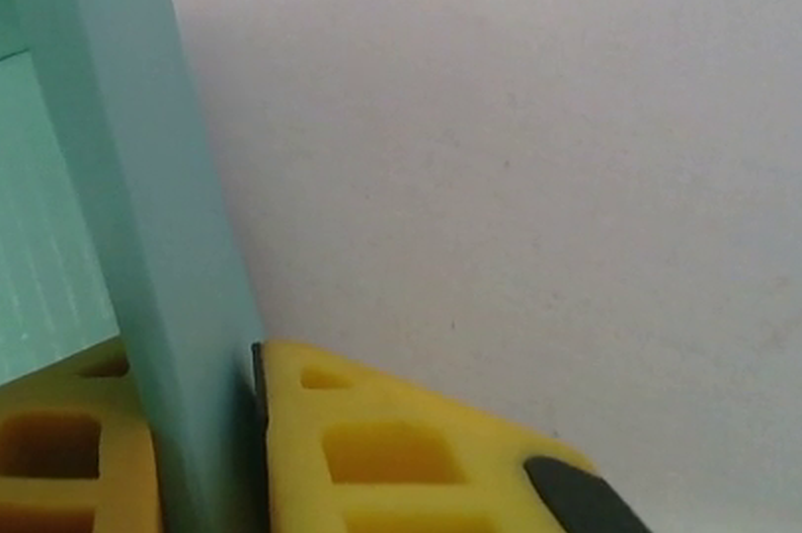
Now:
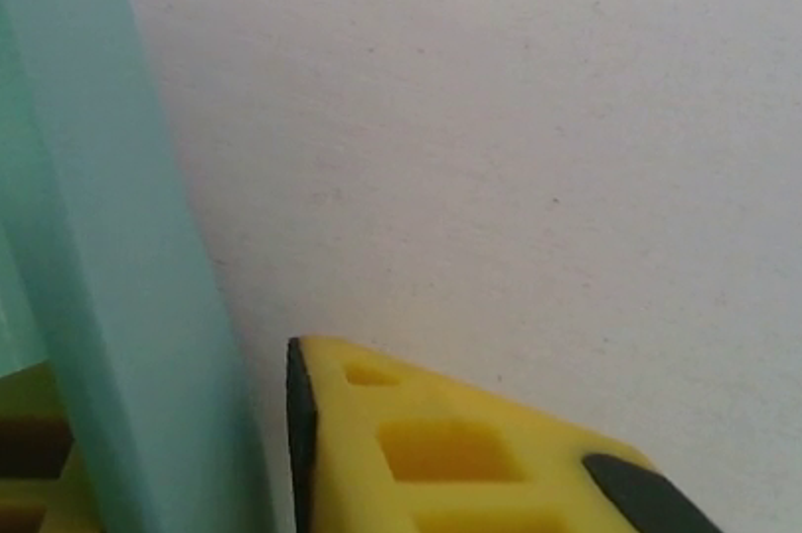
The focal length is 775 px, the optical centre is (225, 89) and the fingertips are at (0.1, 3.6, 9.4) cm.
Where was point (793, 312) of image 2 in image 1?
[748, 280]
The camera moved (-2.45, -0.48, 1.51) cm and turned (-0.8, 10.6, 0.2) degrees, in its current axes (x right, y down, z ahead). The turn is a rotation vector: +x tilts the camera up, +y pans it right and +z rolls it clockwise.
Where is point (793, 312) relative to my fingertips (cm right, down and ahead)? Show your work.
In image 1: (748, 280)
Lens distortion: small
With the camera's turn undone = (748, 280) rotated by (0.8, -10.6, -0.2) degrees = (560, 249)
Shift in x = 560 - 793 = -233 px
Pixels from centre = 560 - 225 = 335 px
Depth = (focal length * move right - pixels from centre * move ahead) / shift = (775 * (-2.45) - 335 * 1.51) / (-233) = (-1898.75 - 505.85) / (-233) = -2404.6 / (-233) = 10.3 cm
Right of the camera: about 7.7 cm
Down from the camera: about 3.0 cm
From the fingertips = (right, down, depth) - fingertips = (7.7, 3.0, 10.3) - (0.1, 3.6, 9.4) = (7.6, -0.6, 0.9) cm
Between the fingers? no
